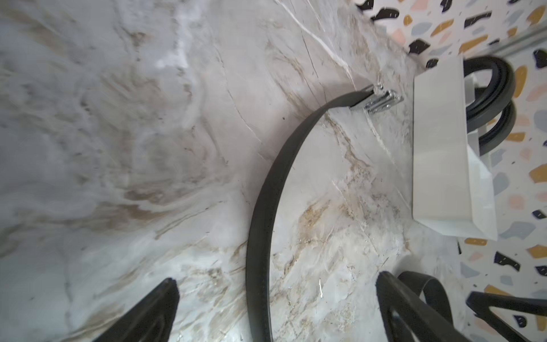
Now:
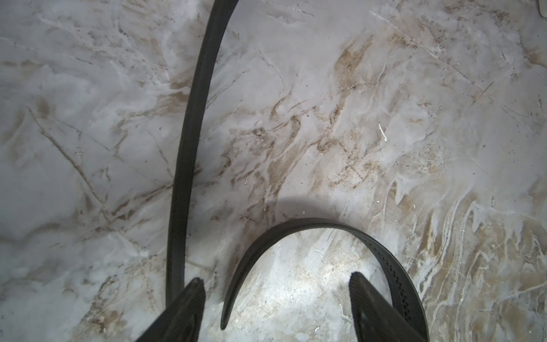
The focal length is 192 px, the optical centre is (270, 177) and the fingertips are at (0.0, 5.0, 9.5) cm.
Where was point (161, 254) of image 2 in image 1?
out of view
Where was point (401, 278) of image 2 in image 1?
out of view
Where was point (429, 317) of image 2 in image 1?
out of view
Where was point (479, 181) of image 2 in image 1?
[371, 339]
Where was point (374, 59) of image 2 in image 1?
[327, 220]
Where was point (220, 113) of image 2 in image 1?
[178, 243]
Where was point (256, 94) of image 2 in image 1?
[225, 229]
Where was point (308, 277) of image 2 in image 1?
out of view
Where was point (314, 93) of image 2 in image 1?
[277, 240]
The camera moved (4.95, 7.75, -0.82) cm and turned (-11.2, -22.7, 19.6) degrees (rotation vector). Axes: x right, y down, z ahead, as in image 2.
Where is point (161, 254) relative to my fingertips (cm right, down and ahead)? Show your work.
Same point in image 1: out of view, so can't triangulate
Depth by eye ≈ 15.5 cm
Right of the camera ≈ -8.8 cm
Down from the camera ≈ 5.8 cm
Offset = (right, down, depth) - fingertips = (-8.8, 5.8, 15.5) - (0.0, 5.0, 9.5) = (-8.8, 0.8, 6.0) cm
Would closing now pinch that exact spot? no
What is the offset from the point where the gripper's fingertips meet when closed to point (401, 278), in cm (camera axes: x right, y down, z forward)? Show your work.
Same point in image 1: out of view, so can't triangulate
Depth by eye ≈ 16.9 cm
Right of the camera ≈ 11.6 cm
Down from the camera ≈ 8.3 cm
Offset = (right, down, depth) - fingertips = (11.6, 8.3, 16.9) - (0.0, 5.0, 9.5) = (11.6, 3.3, 7.4) cm
Would closing now pinch that exact spot? no
